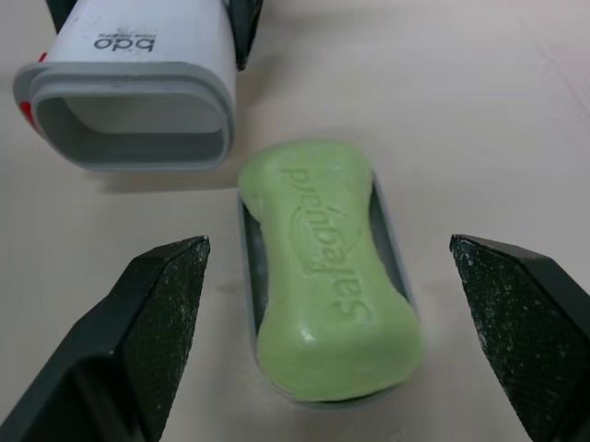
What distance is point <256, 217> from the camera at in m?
Approximately 0.125 metres.
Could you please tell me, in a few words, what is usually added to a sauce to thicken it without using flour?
Cornstarch mixed with cold water
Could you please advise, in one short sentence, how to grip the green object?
Grip it gently around its narrow middle so that it doesn't get dented or slip.
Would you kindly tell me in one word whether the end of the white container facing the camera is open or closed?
Open
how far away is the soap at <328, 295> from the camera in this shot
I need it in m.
Approximately 0.100 metres.
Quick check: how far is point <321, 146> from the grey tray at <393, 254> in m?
Approximately 0.048 metres.
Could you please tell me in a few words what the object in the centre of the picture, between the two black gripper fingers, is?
A green bar of soap
